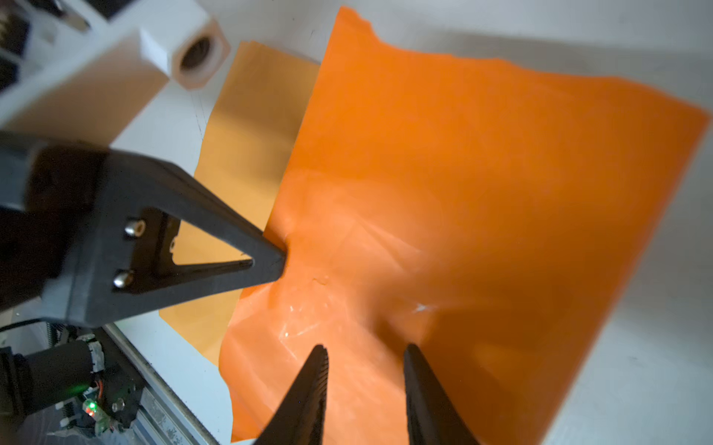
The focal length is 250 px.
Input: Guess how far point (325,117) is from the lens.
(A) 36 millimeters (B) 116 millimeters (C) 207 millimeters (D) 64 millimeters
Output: (B) 116 millimeters
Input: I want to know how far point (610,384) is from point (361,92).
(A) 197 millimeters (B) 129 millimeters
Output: (A) 197 millimeters
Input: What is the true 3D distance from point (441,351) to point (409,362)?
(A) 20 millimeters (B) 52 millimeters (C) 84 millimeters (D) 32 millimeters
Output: (A) 20 millimeters
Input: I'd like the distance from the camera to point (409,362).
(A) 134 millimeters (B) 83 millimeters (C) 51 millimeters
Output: (B) 83 millimeters
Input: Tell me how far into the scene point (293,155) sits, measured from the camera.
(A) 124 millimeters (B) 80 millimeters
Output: (A) 124 millimeters
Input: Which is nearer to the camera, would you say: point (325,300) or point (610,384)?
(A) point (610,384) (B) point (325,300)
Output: (B) point (325,300)
